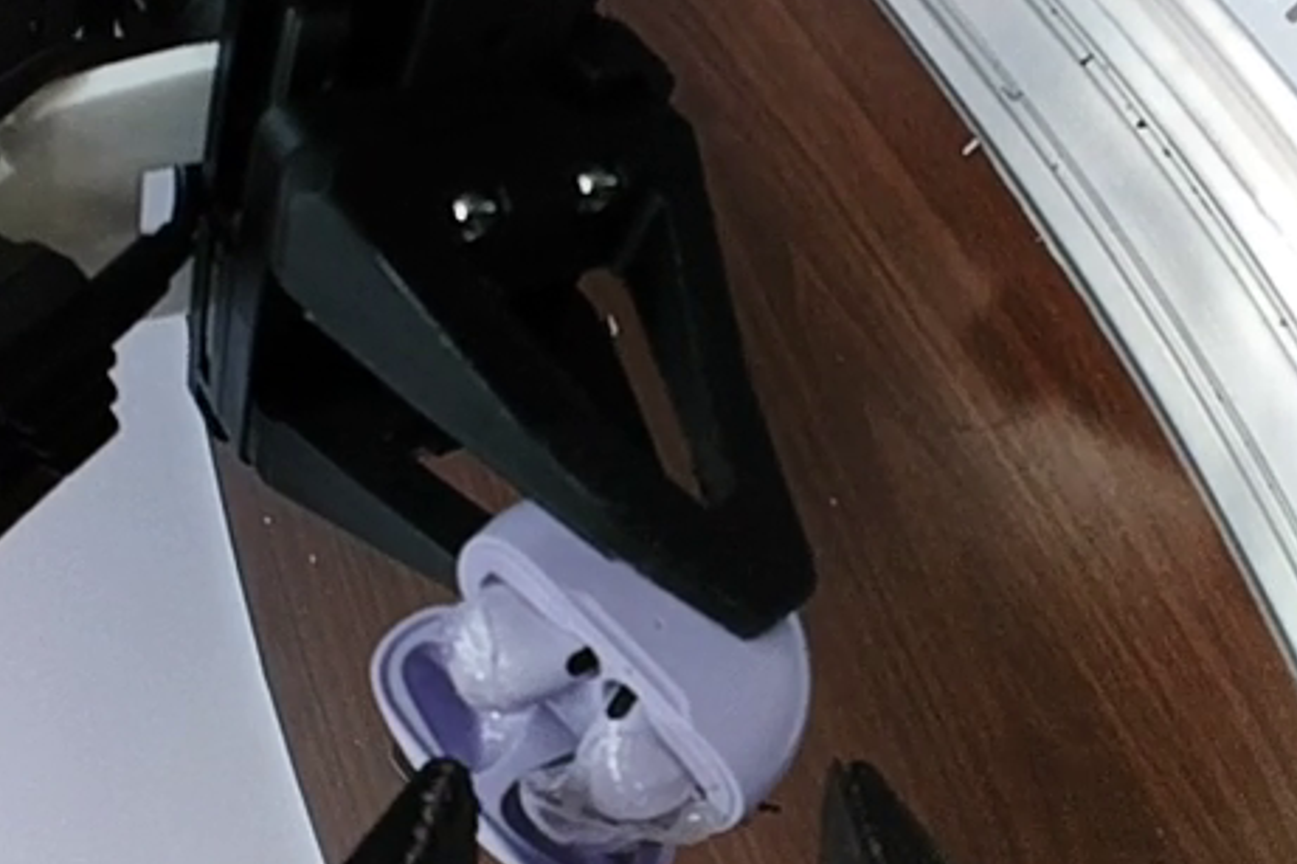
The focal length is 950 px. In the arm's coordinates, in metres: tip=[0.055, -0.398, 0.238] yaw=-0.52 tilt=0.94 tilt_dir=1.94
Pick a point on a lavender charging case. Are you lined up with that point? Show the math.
Lavender charging case: pixel (721, 696)
Going straight down, the gripper lands at: (709, 784)
Error right in the image ≈ -0.002 m
Error up in the image ≈ 0.009 m
Image right, in the arm's axes = (cos(yaw), sin(yaw)) = (cos(-0.52), sin(-0.52)) = (0.868, -0.497)
Image up, in the arm's axes = (-sin(yaw), cos(yaw)) = (0.497, 0.868)
Move = error right × image right + error up × image up = -0.002 × (0.868, -0.497) + 0.009 × (0.497, 0.868) = (0.003, 0.009) m
Goal = tip + move = (0.055, -0.398) + (0.003, 0.009) = (0.058, -0.389) m
Distance to move = √(0.003² + 0.009²) = 0.009 m
Lined up (within 0.02 m)? 0.009 < 0.02, so yes
